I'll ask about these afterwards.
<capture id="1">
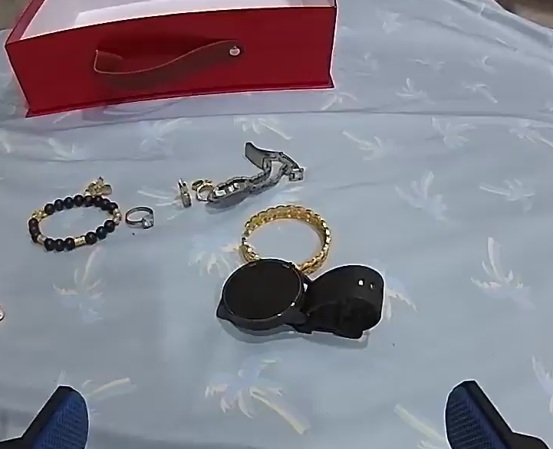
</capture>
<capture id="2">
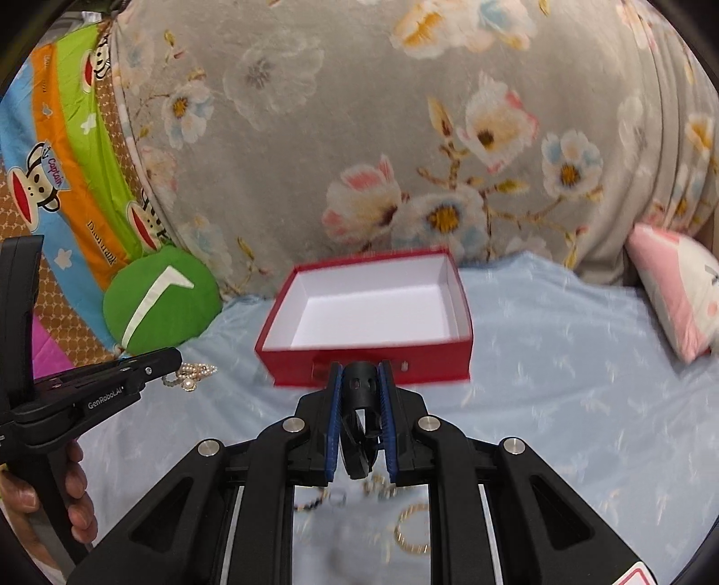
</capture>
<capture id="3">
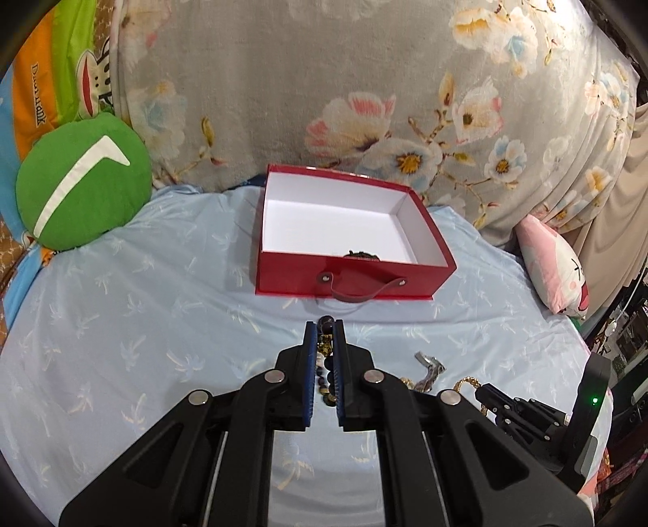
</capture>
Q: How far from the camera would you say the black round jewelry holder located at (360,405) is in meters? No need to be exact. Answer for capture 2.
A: 0.10 m
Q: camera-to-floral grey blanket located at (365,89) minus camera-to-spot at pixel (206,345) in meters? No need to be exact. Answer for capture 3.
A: 0.13 m
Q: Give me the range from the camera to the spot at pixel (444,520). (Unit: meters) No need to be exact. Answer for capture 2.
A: 0.04 m
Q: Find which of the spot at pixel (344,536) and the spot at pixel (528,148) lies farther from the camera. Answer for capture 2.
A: The spot at pixel (528,148)
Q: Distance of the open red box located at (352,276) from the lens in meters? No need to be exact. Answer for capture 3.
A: 0.37 m
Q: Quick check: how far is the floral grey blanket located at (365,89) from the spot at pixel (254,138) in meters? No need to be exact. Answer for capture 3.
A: 0.26 m
